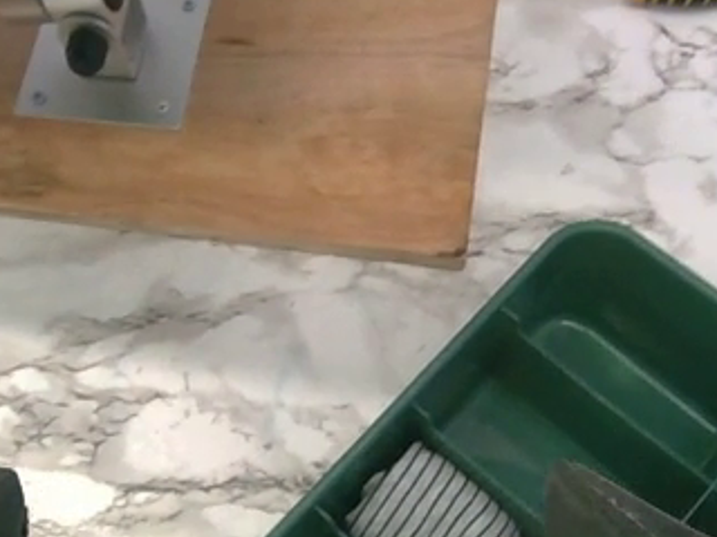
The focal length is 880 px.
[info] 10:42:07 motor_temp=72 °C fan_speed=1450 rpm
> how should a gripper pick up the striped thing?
pinch it gently from above
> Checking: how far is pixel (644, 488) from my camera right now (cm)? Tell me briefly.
Around 40.6 centimeters.
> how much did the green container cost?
i can't tell its price from a photo.
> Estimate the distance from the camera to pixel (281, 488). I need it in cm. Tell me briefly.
Close to 43.1 centimeters.
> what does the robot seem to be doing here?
it looks like it's putting items into or taking them out of a divided green container, though it's hard to say which.
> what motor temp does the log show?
72 °c
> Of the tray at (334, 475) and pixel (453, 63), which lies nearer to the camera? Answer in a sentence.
The tray at (334, 475) is in front.
